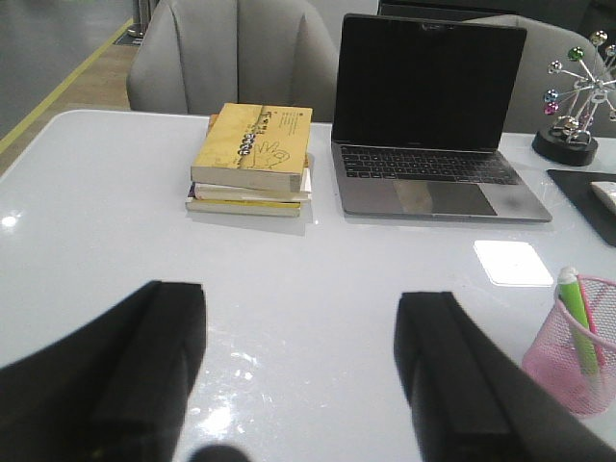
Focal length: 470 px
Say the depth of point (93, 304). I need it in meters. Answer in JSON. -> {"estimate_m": 0.490}
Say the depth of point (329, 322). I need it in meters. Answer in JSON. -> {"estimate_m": 0.496}
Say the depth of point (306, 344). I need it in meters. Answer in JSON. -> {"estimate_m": 0.472}
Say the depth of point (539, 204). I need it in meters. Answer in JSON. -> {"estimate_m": 0.706}
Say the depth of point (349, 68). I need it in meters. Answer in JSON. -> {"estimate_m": 0.762}
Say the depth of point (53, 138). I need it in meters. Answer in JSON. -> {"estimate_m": 0.755}
